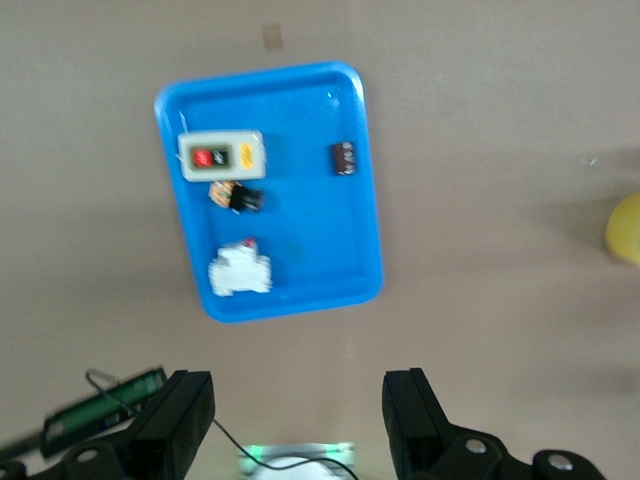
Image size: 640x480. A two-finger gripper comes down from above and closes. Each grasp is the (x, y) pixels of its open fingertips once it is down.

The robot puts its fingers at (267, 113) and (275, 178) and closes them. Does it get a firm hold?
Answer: No

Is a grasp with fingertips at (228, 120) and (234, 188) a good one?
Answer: Yes

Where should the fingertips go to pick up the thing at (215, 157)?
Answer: [[224, 124], [228, 184]]

